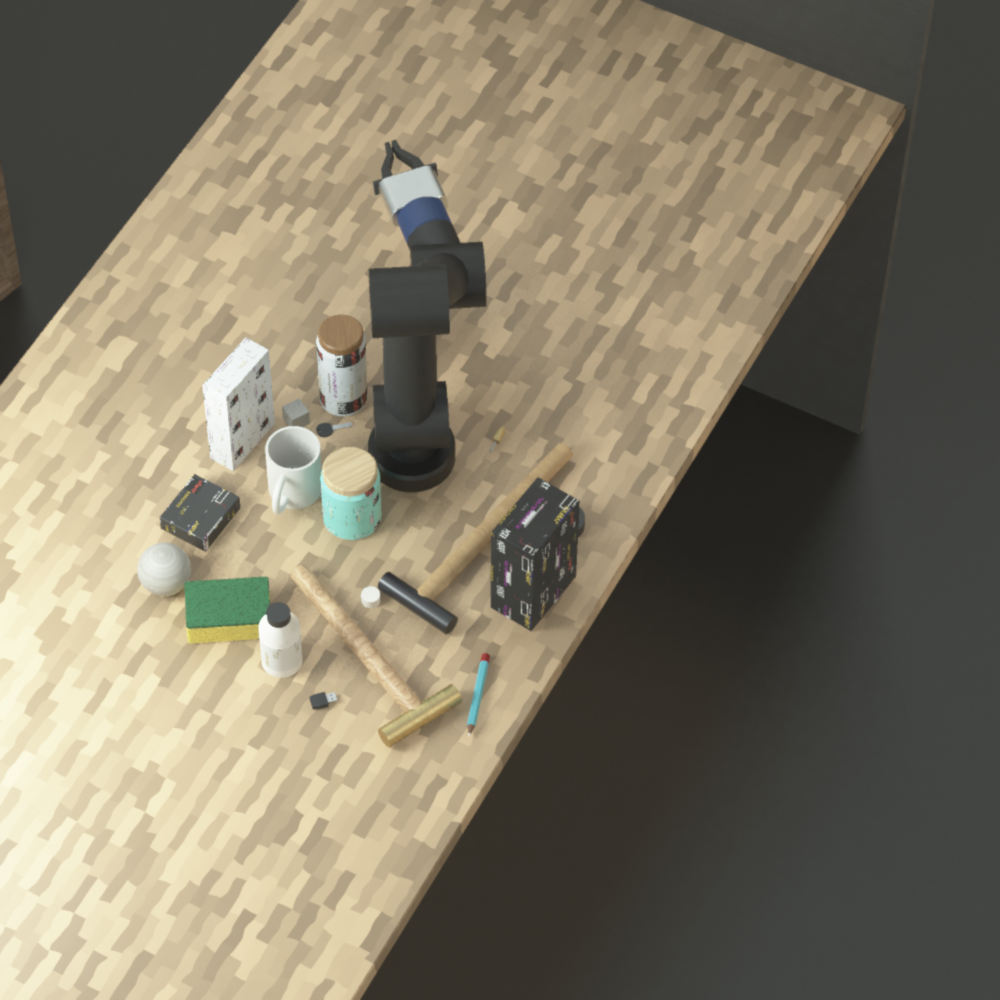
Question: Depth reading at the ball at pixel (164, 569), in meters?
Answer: 4.25 m.

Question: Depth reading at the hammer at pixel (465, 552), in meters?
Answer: 4.31 m.

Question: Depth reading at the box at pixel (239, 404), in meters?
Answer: 4.33 m.

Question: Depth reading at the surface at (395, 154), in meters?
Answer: 4.54 m.

